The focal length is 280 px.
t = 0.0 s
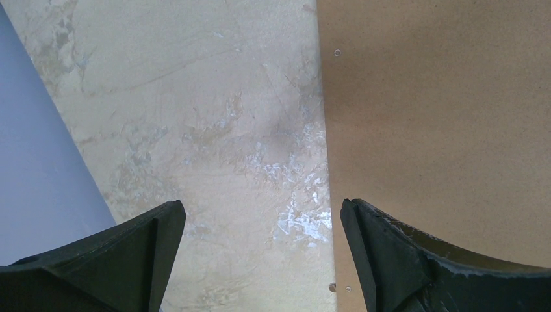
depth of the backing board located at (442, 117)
0.183 meters
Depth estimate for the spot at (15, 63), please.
0.295 meters
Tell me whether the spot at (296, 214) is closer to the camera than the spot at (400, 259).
Nope
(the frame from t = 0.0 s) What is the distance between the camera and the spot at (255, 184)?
0.244 meters
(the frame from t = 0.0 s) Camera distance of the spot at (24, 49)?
0.285 meters
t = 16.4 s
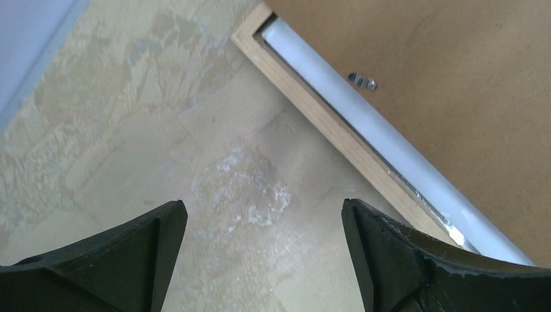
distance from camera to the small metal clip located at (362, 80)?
0.225 meters
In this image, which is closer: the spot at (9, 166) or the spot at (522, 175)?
The spot at (522, 175)
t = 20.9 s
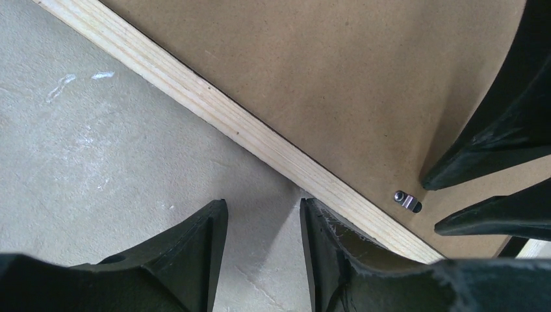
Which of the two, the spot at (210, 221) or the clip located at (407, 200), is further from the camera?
The clip located at (407, 200)
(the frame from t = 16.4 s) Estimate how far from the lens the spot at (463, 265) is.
0.062 meters
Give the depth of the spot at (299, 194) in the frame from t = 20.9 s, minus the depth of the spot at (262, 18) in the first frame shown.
-0.043 meters
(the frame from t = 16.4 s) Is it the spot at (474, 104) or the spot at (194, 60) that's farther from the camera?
The spot at (194, 60)
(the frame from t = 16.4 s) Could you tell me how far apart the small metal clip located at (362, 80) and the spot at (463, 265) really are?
0.186 meters
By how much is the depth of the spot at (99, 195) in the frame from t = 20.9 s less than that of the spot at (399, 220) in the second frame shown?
0.092 meters
